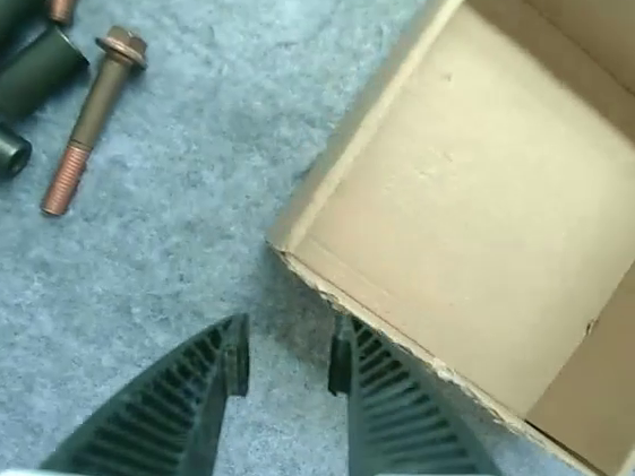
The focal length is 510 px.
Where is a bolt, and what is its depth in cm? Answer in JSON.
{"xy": [92, 115], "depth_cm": 19.3}
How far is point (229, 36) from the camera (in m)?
0.21
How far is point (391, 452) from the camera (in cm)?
8.4
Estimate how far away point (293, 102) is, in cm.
21.3
